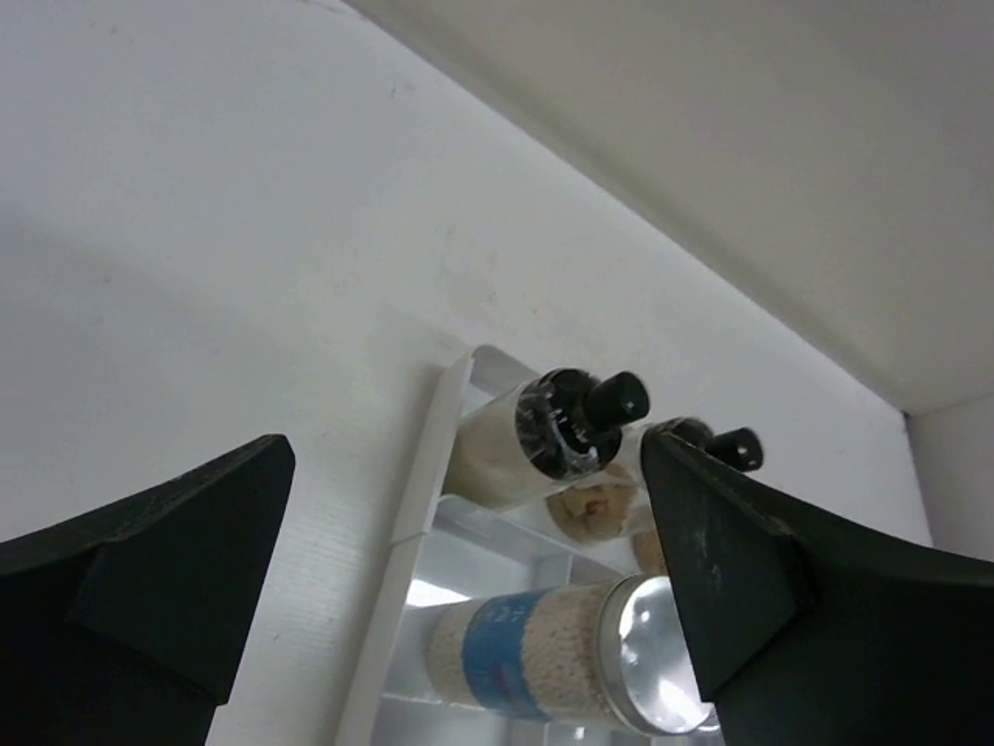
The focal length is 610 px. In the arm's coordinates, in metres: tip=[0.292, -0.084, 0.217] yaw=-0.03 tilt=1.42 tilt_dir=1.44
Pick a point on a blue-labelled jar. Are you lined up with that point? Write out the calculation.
Blue-labelled jar: at (536, 672)
Where the gripper would land, going straight down: (241, 582)
Offset right in the image ≈ 0.102 m
Offset up in the image ≈ -0.042 m
Image right, in the arm's axes = (cos(yaw), sin(yaw)) = (cos(-0.03), sin(-0.03)) = (1.000, -0.030)
Image up, in the arm's axes = (-sin(yaw), cos(yaw)) = (0.030, 1.000)
Move = offset right * image right + offset up * image up = 0.102 * (1.000, -0.030) + (-0.042) * (0.030, 1.000) = (0.101, -0.045) m
Goal = tip + move = (0.292, -0.084) + (0.101, -0.045) = (0.393, -0.129) m
Distance to move = sqrt(0.101^2 + (-0.045)^2) = 0.111 m
Lined up (within 0.02 m)? 0.111 >= 0.02, so no
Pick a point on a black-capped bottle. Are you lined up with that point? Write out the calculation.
Black-capped bottle: at (547, 435)
Where the gripper would land, going straight down: (241, 582)
Offset right in the image ≈ 0.107 m
Offset up in the image ≈ 0.064 m
Image right, in the arm's axes = (cos(yaw), sin(yaw)) = (cos(-0.03), sin(-0.03)) = (1.000, -0.030)
Image up, in the arm's axes = (-sin(yaw), cos(yaw)) = (0.030, 1.000)
Move = offset right * image right + offset up * image up = 0.107 * (1.000, -0.030) + 0.064 * (0.030, 1.000) = (0.109, 0.061) m
Goal = tip + move = (0.292, -0.084) + (0.109, 0.061) = (0.401, -0.023) m
Distance to move = sqrt(0.109^2 + 0.061^2) = 0.125 m
Lined up (within 0.02 m)? 0.125 >= 0.02, so no
